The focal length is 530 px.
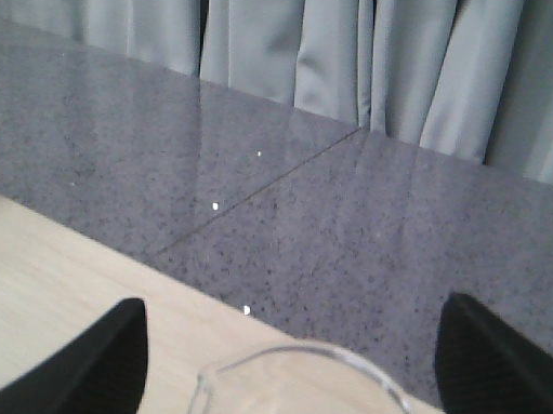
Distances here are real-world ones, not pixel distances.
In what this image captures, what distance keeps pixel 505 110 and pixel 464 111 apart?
36 millimetres

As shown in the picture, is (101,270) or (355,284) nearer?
(101,270)

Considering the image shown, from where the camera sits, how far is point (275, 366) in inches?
7.90

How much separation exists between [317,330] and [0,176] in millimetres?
228

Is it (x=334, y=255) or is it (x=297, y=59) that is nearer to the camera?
(x=334, y=255)

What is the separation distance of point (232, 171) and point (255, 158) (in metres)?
0.035

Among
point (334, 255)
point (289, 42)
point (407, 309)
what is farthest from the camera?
point (289, 42)

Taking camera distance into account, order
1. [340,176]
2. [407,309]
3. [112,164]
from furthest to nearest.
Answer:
1. [340,176]
2. [112,164]
3. [407,309]

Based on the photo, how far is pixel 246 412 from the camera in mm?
182

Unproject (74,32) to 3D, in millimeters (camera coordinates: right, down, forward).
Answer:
(-259, -224, 690)

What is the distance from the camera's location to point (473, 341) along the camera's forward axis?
96 mm

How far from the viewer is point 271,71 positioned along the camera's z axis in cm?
55.7

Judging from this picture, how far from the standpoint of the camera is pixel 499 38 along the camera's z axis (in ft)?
1.397

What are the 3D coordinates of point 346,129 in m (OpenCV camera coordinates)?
(0.068, -0.076, 0.510)

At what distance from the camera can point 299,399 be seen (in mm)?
188

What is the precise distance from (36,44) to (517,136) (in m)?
0.539

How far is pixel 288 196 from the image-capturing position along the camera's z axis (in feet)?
1.209

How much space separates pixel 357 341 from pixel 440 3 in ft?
1.105

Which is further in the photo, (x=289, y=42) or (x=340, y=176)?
(x=289, y=42)

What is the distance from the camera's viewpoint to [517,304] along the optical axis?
28.5 cm

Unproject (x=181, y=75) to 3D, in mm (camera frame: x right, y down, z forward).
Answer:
(-108, -150, 605)

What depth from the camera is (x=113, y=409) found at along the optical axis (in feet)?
0.307

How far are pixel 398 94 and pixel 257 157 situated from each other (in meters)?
0.166
